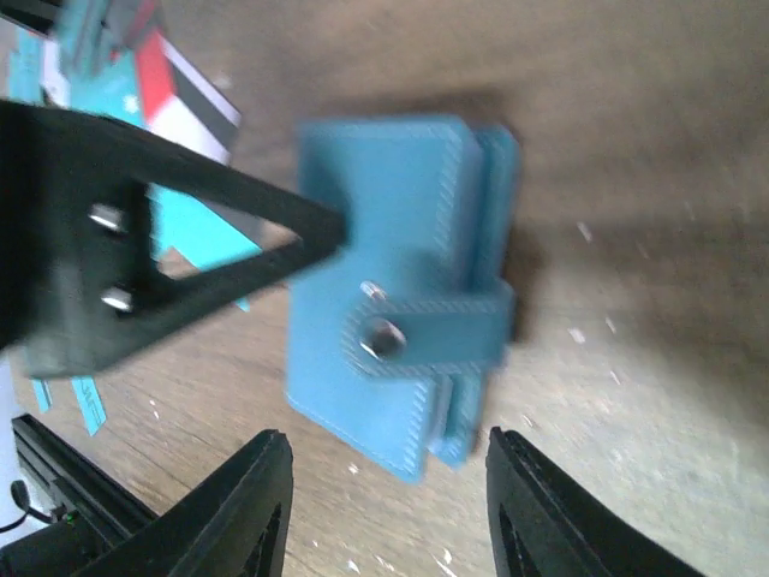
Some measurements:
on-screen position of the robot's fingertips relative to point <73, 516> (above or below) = above
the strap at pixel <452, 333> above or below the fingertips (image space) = above
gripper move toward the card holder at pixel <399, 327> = right 0.2cm / up 1.3cm / forward 3.0cm
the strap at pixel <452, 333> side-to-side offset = right 1.6cm
